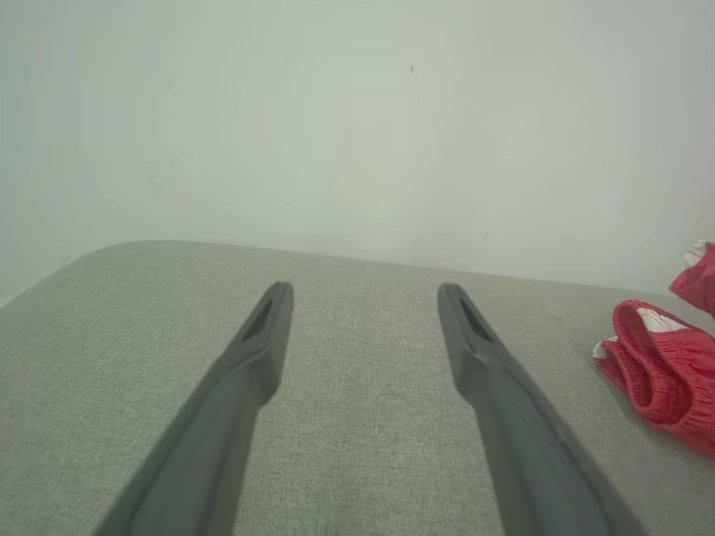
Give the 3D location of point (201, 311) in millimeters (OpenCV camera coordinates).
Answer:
(-146, 41, 332)

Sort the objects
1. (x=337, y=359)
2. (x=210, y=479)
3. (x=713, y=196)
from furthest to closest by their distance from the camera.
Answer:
(x=713, y=196) → (x=337, y=359) → (x=210, y=479)

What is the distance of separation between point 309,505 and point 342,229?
0.507 m

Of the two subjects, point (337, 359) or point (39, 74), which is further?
point (39, 74)

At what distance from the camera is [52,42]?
52.7cm

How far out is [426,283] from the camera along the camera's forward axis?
17.15 inches

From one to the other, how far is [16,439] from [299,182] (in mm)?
502

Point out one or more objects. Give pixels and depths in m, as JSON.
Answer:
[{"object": "garment", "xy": [694, 388], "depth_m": 0.231}]

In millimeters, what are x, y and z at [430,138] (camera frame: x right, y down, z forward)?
(121, -212, 598)

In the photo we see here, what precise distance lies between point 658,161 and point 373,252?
0.520m

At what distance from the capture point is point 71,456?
19.9cm

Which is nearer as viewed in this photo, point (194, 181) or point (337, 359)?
point (337, 359)

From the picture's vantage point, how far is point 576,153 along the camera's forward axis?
609mm

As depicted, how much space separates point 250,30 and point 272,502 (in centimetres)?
60.0

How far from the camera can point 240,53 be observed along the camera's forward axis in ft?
1.782

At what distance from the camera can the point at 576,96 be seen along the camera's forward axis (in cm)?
57.4

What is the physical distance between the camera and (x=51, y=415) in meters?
0.221

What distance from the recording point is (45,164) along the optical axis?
60.0cm
